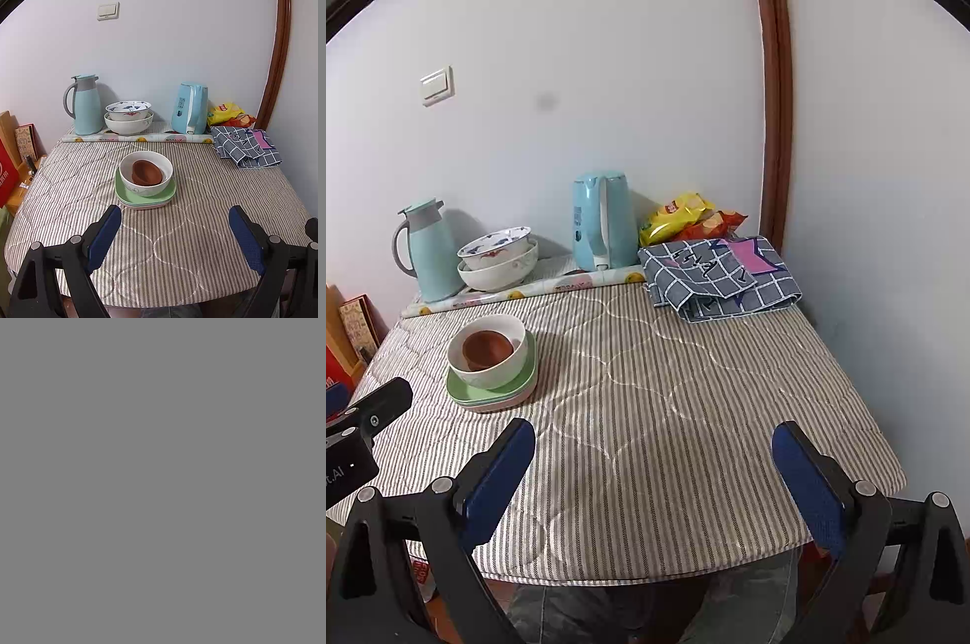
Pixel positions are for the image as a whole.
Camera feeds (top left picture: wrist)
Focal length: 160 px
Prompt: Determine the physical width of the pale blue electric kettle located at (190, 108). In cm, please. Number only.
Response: 13.3

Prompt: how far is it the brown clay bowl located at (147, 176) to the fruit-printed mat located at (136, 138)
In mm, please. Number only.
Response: 235

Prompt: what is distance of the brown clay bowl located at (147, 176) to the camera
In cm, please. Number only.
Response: 35.8

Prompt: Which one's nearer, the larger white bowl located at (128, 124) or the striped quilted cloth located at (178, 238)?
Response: striped quilted cloth

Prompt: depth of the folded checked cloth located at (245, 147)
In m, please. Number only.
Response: 0.551

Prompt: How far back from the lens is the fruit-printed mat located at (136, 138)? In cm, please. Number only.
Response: 54.6

